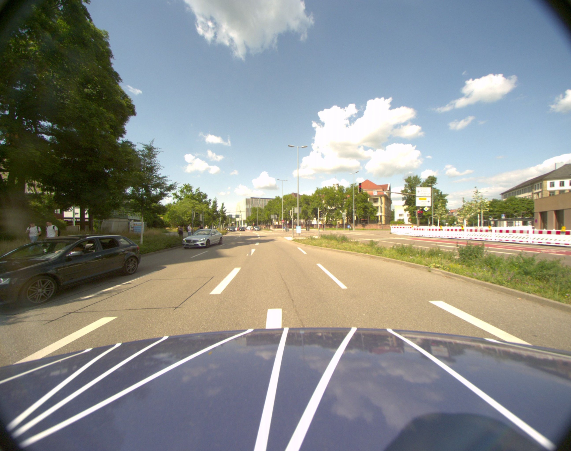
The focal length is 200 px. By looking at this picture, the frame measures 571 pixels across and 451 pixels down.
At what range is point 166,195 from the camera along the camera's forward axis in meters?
13.4

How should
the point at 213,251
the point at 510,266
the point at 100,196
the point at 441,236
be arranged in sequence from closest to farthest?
1. the point at 510,266
2. the point at 213,251
3. the point at 100,196
4. the point at 441,236

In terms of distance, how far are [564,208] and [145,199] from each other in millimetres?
38424

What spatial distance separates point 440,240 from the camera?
59.7 feet

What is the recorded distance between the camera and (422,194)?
971 inches

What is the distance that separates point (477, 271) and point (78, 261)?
423 inches

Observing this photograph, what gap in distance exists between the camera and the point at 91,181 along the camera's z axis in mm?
15160

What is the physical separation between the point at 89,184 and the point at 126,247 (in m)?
14.0

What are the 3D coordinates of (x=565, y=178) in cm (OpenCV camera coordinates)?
(10436, -1846, 7506)

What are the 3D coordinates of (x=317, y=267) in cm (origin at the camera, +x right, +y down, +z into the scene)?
(119, 152, 775)

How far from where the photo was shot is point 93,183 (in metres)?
15.5

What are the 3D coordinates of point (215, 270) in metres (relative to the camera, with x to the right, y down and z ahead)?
(-2.74, 1.66, 7.72)

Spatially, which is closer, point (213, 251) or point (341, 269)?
point (341, 269)

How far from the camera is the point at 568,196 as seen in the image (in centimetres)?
2040

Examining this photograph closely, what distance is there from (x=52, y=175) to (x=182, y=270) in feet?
36.8

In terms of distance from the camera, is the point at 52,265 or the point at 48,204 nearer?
the point at 52,265

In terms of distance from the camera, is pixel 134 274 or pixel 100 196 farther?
pixel 100 196

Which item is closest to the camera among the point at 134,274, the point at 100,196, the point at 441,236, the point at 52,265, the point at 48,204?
the point at 52,265

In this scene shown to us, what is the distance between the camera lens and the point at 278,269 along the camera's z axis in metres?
7.57

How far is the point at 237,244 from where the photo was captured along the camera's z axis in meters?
18.3

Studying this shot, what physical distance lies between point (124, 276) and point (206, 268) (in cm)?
259

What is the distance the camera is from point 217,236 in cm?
1708

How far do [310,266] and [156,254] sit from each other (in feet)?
33.4
